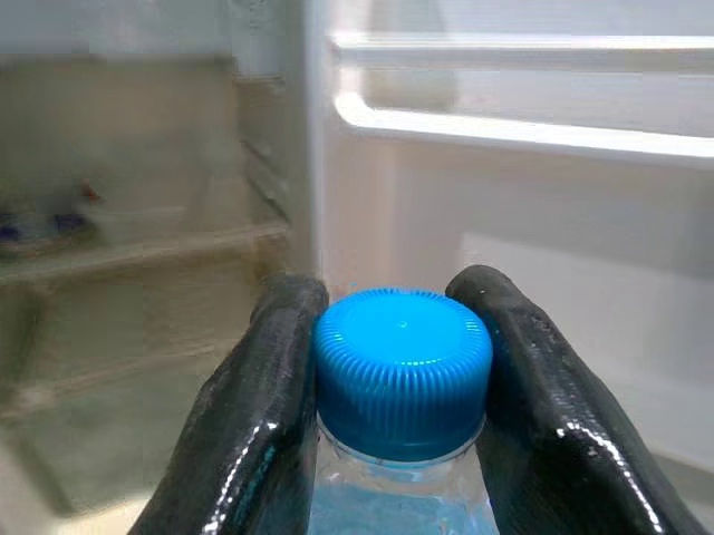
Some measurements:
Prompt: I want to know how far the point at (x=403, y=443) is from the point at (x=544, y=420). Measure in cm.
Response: Approx. 2.1 cm.

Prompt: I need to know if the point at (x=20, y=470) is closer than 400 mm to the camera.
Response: No.

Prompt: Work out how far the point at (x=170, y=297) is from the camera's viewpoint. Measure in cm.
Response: Approx. 71.2 cm.

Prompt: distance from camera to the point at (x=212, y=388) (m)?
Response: Approx. 0.064 m.

